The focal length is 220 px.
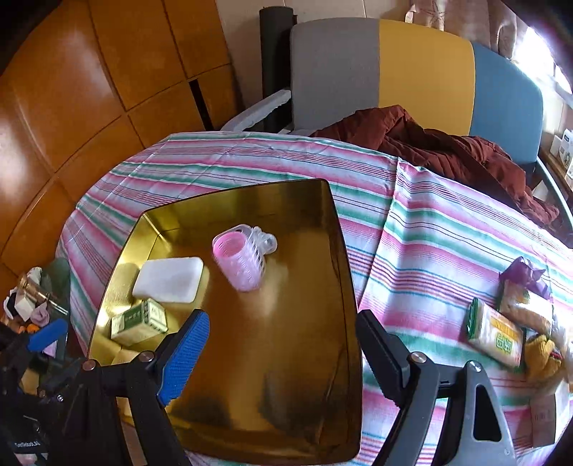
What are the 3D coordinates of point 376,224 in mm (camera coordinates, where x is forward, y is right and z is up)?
(260, 121, 33)

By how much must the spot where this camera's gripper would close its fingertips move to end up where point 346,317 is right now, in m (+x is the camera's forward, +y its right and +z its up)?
(0.068, 0.061, -0.027)

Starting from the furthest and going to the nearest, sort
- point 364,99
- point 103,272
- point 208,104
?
point 208,104 > point 364,99 > point 103,272

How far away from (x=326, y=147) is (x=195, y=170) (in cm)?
27.8

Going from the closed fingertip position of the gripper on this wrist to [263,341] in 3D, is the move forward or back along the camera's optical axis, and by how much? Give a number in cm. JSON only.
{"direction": "forward", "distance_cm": 7.4}

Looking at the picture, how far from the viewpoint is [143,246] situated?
28.8cm

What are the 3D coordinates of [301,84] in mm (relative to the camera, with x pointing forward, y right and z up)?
(736, 85, 703)

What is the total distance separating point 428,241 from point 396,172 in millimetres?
138

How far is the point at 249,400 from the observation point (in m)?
0.169

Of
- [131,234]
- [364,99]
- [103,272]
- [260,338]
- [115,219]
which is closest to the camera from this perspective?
[260,338]

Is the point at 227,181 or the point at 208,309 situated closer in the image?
the point at 208,309

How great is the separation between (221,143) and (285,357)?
493mm

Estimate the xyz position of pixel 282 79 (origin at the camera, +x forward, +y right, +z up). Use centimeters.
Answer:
(79.9, 0.6, 79.9)

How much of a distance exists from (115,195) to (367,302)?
2.132 ft

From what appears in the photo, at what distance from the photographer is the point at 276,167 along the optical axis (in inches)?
14.60

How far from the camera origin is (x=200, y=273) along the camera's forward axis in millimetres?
254

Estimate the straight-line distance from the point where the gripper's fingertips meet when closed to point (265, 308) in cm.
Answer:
9.9

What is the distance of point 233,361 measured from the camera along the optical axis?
0.636 ft

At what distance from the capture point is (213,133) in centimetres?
54.7

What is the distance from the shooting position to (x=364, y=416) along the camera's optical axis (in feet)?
0.469

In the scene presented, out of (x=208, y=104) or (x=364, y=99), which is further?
(x=208, y=104)

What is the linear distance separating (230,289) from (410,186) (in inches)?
12.57

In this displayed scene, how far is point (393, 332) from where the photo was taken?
0.613 ft

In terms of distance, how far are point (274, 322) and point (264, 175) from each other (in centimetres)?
25.2

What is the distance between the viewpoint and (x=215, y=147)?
0.481m

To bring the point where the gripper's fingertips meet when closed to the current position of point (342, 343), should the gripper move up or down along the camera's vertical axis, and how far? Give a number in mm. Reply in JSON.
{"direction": "down", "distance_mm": 50}

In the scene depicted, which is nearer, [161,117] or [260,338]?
[260,338]
